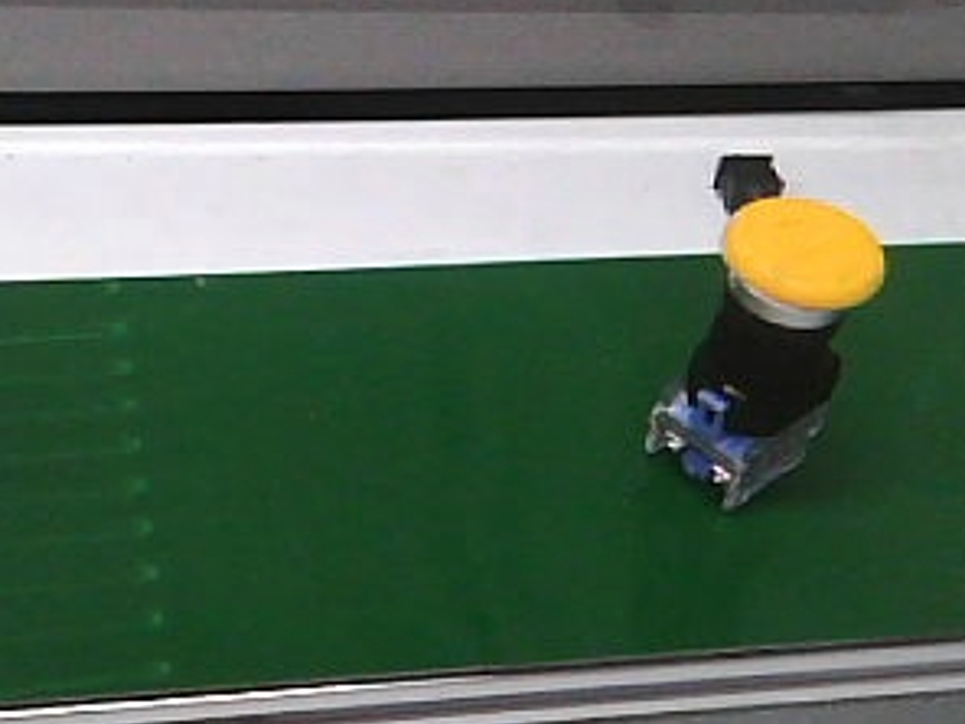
[INFO] the yellow button width estimate: 3.4 centimetres.
